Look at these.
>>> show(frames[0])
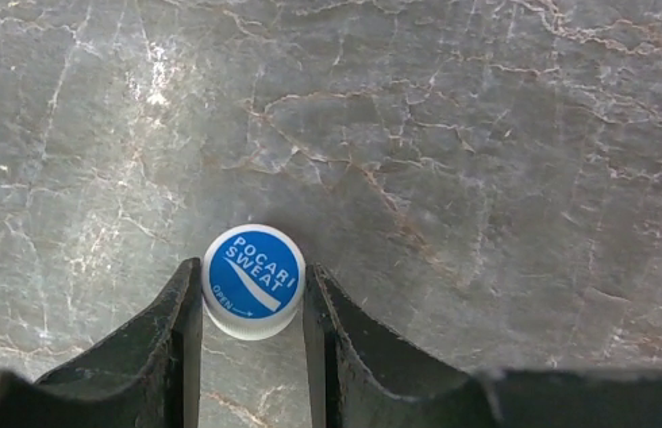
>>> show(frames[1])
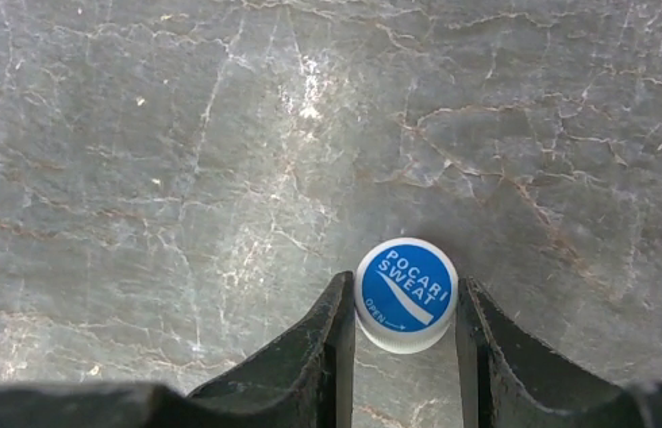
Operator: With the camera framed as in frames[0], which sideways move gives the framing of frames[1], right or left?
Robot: left
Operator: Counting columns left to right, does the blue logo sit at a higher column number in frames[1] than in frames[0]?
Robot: yes
